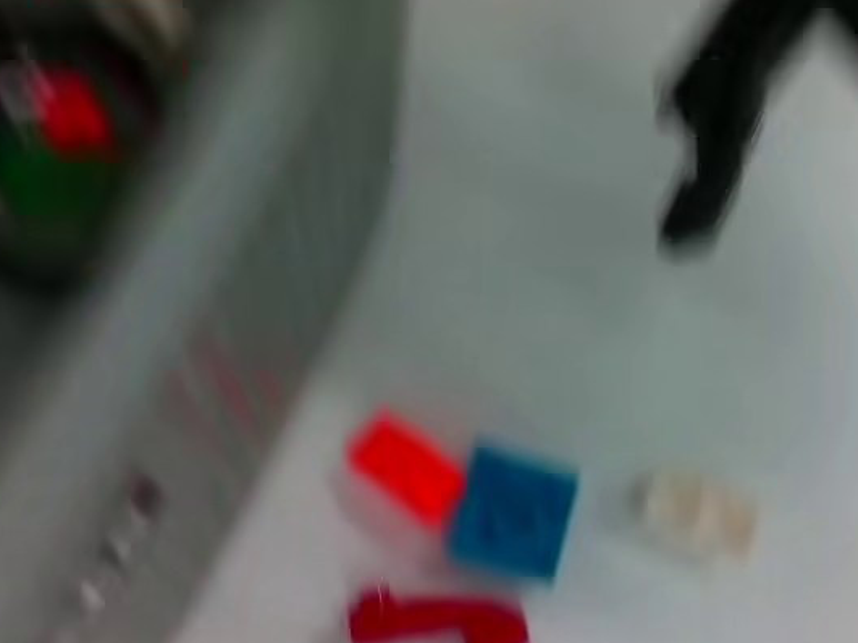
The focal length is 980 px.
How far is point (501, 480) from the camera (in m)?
0.27
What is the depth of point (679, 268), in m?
0.30
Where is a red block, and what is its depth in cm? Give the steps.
Position in the image: (404, 466)
Edges: (359, 431), (456, 503)
Size in pixels = √((456 - 359)² + (503 - 431)²) = 121 px
Physical size ≈ 3.4 cm
Distance from the camera = focal length × physical size / size in pixels = 980 × 3.4 / 121 = 27.5 cm
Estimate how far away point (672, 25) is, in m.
0.33
